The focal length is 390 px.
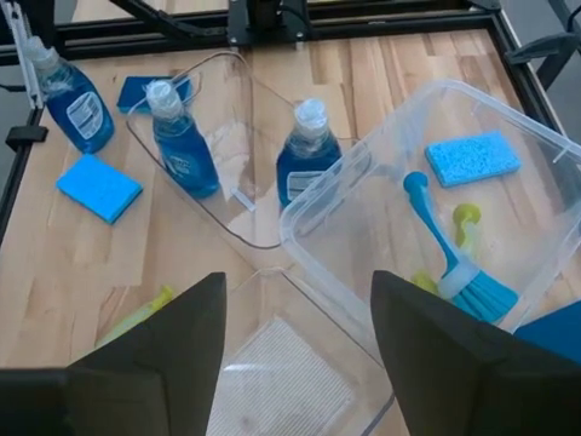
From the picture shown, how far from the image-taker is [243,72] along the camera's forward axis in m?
0.627

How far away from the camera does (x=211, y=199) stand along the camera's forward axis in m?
0.515

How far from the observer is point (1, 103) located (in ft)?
5.753

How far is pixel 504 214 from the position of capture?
1.642 ft

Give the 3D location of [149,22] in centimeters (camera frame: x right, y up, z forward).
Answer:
(-22.3, 30.9, 60.8)

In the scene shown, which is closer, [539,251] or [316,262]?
[316,262]

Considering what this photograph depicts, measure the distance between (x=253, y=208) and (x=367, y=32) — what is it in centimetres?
37.4

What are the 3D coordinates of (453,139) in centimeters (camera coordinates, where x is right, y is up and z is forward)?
(21.8, 10.5, 54.4)

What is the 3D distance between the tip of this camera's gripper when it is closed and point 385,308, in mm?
24

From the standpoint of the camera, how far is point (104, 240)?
48.8 cm

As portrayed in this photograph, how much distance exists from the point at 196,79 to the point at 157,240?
283 mm

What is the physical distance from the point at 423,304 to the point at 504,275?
17.26 inches

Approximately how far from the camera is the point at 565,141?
1.190ft

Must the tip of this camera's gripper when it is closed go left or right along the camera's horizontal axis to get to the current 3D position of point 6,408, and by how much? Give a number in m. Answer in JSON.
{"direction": "left", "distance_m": 0.029}

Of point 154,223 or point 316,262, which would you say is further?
point 154,223

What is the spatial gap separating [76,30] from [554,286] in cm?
80.3

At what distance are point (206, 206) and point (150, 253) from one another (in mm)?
92

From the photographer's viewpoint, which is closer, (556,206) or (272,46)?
(556,206)

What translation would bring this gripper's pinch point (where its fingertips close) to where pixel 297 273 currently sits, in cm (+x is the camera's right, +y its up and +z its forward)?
(0.4, -4.5, 35.6)

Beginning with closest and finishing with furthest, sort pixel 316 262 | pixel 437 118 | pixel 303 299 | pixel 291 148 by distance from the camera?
pixel 316 262 → pixel 291 148 → pixel 303 299 → pixel 437 118

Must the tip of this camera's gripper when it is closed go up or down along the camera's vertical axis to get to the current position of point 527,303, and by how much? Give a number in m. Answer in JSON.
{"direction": "down", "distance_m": 0.043}

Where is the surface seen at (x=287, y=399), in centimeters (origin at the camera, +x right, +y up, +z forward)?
(-0.4, -18.5, 40.0)

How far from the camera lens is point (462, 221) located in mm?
475

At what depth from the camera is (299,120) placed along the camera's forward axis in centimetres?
36.8

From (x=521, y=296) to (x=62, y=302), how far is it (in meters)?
0.469

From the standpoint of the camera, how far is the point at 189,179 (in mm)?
477

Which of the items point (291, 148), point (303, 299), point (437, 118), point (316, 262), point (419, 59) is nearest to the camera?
point (316, 262)
